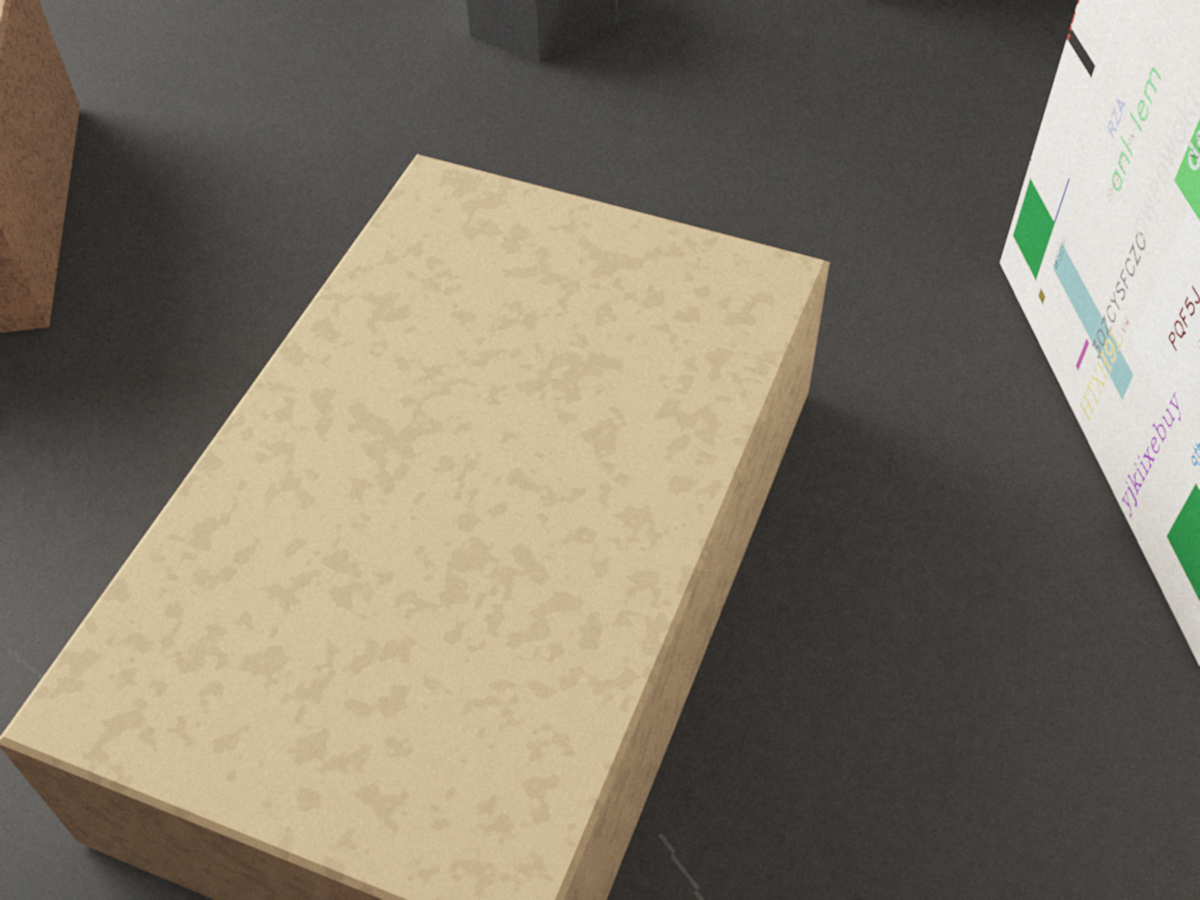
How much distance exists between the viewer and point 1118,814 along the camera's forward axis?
0.193 metres

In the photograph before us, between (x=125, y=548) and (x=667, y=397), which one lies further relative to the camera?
(x=125, y=548)

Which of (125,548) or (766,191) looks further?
(766,191)

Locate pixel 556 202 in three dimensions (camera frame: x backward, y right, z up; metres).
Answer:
(-0.223, -0.007, 0.040)

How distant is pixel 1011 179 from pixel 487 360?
0.127m

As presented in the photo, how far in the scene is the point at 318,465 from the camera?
0.627 ft

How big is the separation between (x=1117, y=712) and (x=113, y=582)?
0.468 feet

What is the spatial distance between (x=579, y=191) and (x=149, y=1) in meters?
0.118

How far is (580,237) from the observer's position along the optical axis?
21.8cm

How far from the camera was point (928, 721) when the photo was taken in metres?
0.202

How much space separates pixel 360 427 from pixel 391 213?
1.72 inches

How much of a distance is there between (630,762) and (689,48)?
18.1 centimetres

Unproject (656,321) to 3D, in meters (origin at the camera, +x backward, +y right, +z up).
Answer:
(-0.206, 0.008, 0.019)

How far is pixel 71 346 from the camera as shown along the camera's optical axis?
0.819 ft

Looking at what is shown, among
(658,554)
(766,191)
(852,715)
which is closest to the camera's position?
(658,554)

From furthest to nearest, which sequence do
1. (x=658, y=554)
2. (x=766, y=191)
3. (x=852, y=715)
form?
(x=766, y=191)
(x=852, y=715)
(x=658, y=554)

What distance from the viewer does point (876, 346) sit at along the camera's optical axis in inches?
9.72

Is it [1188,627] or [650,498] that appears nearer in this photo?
[650,498]

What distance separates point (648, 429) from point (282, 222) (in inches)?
4.31

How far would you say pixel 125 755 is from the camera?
0.165 meters

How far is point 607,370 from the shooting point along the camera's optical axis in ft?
0.659

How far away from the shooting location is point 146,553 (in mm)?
183

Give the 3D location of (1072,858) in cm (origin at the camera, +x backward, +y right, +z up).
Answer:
(-18.9, 6.5, -5.6)
